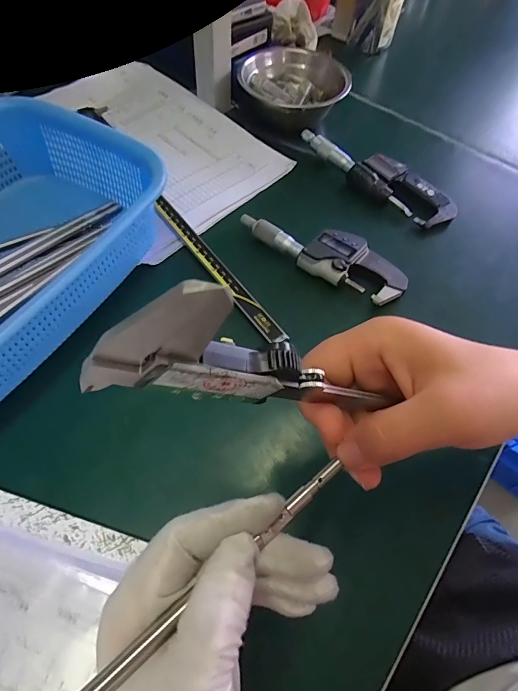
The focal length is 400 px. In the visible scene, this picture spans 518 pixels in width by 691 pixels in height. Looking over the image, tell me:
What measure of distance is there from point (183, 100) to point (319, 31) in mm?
293

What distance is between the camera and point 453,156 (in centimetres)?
47.9

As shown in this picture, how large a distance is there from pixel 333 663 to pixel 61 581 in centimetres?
16.3

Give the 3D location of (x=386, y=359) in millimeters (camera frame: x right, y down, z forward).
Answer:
(57, 6, 177)

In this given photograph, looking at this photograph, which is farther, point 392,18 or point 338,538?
point 392,18

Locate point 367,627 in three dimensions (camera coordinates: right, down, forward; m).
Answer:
(0.065, 0.169, 0.238)

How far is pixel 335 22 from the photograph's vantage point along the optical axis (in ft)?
1.932

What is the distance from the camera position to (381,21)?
541 mm

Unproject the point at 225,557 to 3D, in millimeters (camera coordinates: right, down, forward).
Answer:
(-13, 82, 153)

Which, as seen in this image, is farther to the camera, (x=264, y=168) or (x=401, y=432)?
(x=264, y=168)

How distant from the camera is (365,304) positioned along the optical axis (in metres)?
0.348

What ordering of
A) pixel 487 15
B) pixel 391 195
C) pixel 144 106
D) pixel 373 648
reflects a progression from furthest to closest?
pixel 487 15, pixel 144 106, pixel 391 195, pixel 373 648

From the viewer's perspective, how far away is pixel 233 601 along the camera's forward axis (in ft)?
0.471

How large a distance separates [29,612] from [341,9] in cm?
76.5

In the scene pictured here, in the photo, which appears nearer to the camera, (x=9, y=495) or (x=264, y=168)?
(x=9, y=495)

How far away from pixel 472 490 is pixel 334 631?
131 mm

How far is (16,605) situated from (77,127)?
14.20 inches

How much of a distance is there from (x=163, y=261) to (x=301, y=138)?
8.61 inches

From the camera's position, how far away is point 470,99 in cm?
138.0

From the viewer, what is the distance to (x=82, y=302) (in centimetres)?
32.2

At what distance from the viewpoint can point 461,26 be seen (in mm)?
1245

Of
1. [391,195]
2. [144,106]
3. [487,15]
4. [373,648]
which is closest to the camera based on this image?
[373,648]

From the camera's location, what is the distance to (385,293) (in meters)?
0.346
